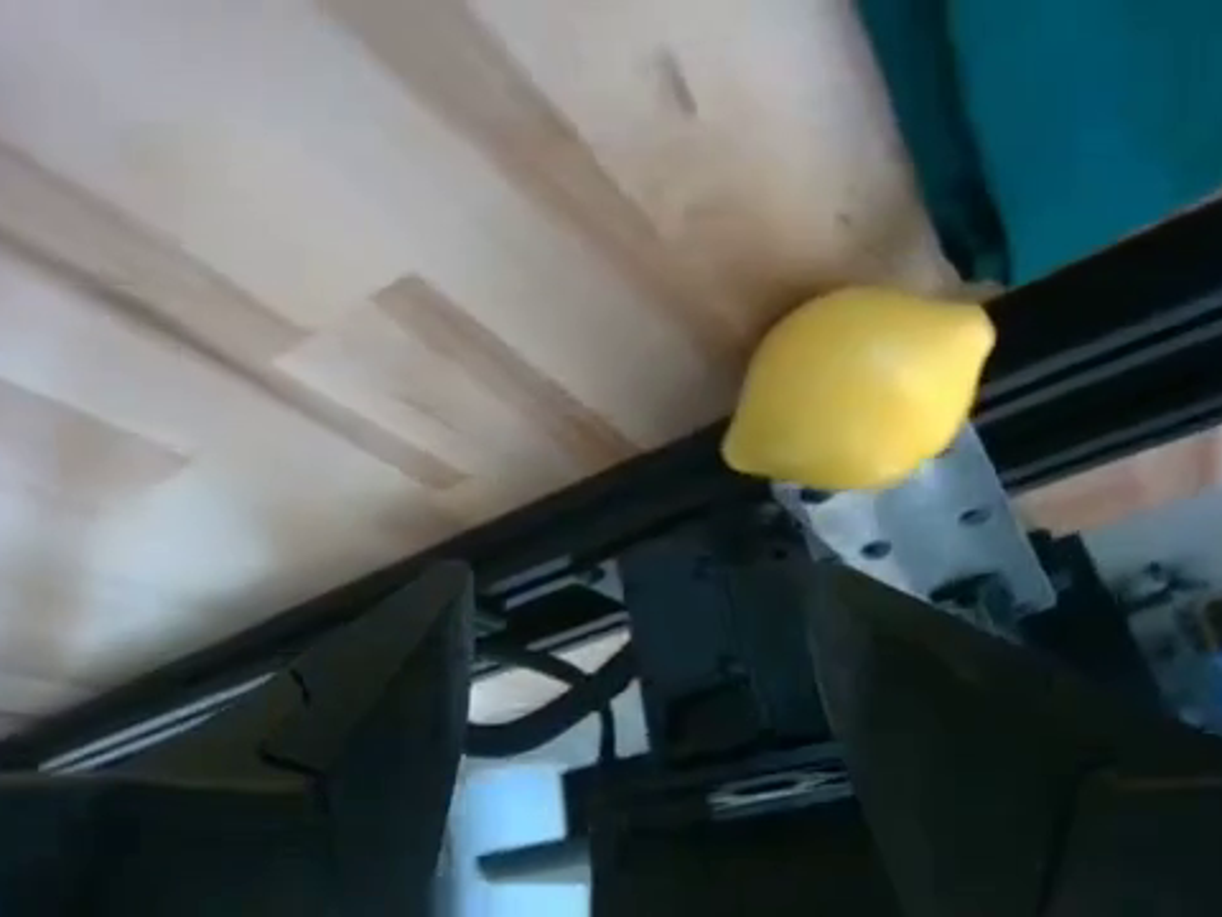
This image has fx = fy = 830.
* **the small yellow lemon aperture needed:** 4.7 cm
* **measured depth of the small yellow lemon:** 16.5 cm
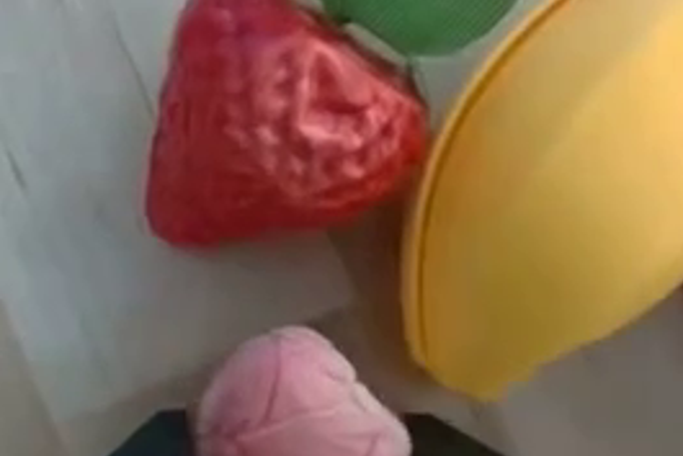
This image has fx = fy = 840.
* **the red strawberry at pixel (295, 119) aperture needed:** 3.0 cm
* **measured depth of the red strawberry at pixel (295, 119):** 8.6 cm
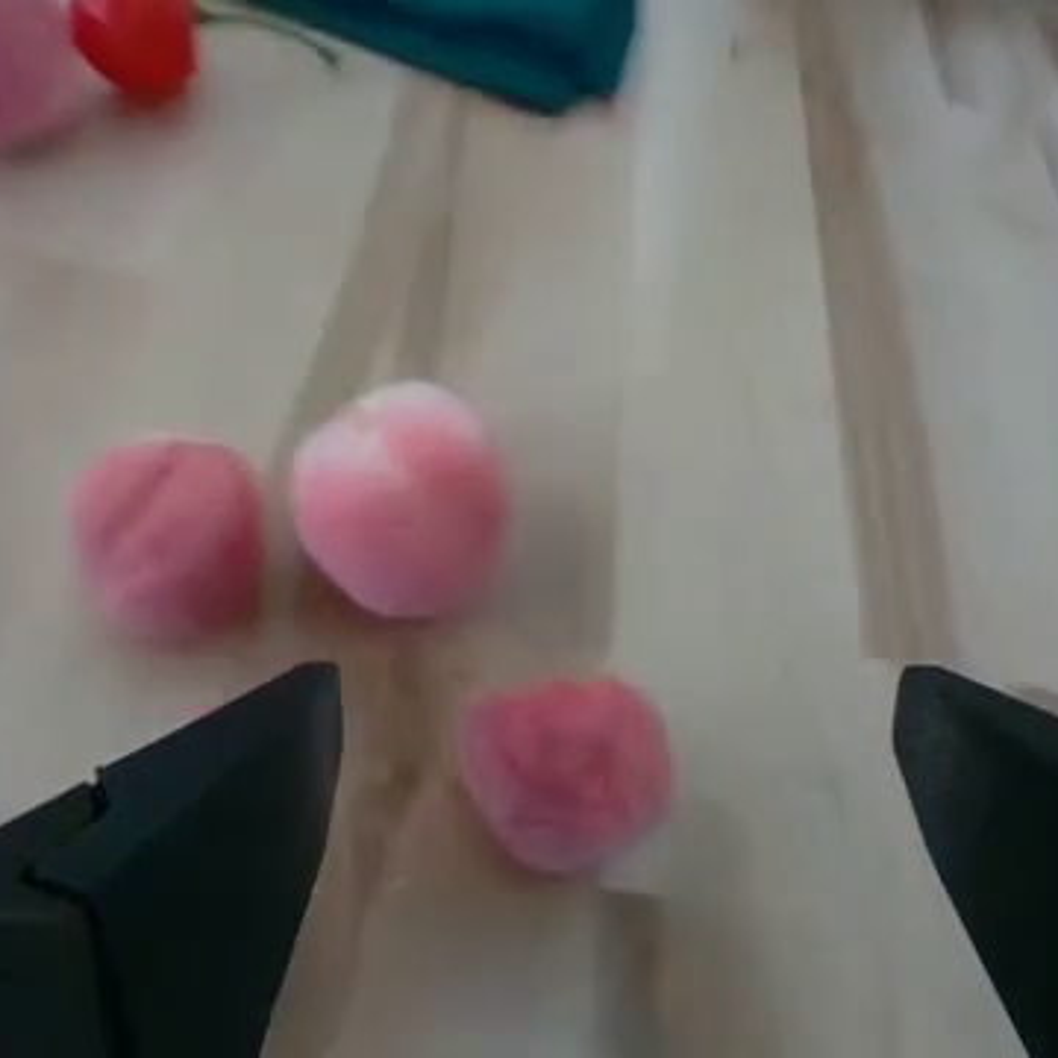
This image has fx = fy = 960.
* **the pink berry at pixel (565, 753) aperture needed:** 2.7 cm
* **measured depth of the pink berry at pixel (565, 753):** 11.9 cm
